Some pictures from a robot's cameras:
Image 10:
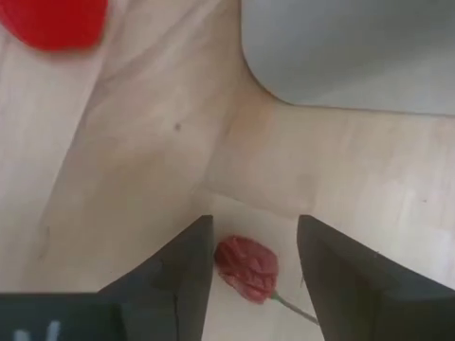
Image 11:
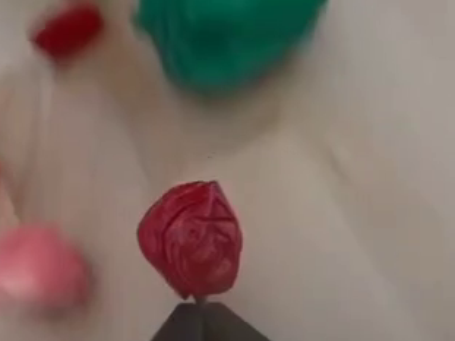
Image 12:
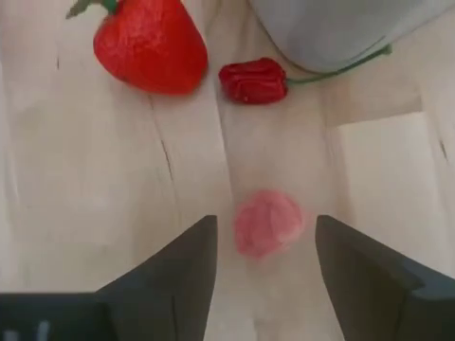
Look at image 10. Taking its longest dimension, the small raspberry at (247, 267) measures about 2.8 cm.
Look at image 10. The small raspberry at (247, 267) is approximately 1.9 cm in width.
